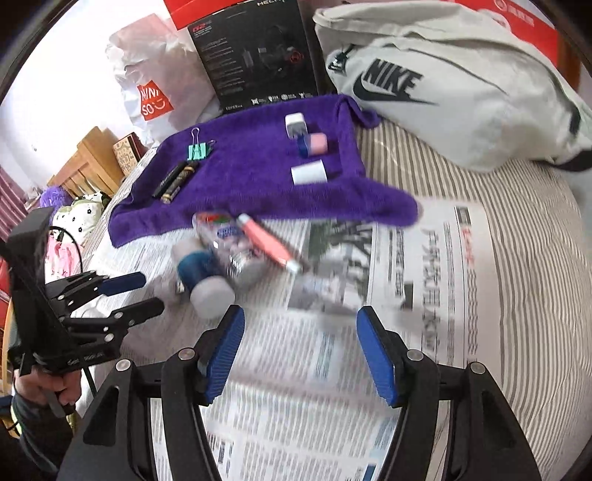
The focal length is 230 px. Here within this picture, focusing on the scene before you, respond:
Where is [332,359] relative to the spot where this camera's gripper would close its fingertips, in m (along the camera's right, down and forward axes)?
(0.021, 0.038, 0.015)

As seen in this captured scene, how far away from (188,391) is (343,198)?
17.0cm

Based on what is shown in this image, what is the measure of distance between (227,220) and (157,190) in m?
0.190

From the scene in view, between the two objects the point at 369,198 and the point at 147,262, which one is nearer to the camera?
the point at 369,198

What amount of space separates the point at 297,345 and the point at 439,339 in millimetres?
105

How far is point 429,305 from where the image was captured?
147 mm

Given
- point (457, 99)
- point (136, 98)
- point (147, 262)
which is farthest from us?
point (136, 98)

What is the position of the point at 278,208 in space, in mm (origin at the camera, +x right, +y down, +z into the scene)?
(-21, -40, 204)

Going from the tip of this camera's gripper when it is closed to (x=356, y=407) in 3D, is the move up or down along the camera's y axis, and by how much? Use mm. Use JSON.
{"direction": "down", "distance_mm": 64}

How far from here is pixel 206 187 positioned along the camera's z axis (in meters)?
0.272

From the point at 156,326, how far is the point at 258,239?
0.137 meters

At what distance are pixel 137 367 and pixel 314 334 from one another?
120mm

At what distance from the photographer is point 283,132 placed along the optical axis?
30.0cm

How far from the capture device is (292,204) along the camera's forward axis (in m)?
0.198

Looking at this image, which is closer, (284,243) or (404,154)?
(284,243)

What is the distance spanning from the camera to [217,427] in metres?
0.124

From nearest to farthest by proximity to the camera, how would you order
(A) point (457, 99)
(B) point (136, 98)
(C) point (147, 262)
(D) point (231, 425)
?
(D) point (231, 425)
(A) point (457, 99)
(C) point (147, 262)
(B) point (136, 98)

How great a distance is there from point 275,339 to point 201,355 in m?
0.094

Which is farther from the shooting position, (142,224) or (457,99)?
(142,224)

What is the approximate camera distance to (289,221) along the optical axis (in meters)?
0.216

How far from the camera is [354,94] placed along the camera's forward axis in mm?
277

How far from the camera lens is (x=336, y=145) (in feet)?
0.846

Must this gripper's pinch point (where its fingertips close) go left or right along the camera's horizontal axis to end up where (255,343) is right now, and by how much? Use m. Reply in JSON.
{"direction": "left", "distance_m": 0.036}

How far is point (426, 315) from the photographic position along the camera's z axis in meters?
0.144

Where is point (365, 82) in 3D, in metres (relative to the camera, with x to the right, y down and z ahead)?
(0.090, -0.235, 0.242)

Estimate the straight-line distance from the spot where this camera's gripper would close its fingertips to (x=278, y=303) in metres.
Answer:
0.051

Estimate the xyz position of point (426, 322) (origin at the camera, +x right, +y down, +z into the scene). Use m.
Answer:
(0.092, 0.051, 0.142)
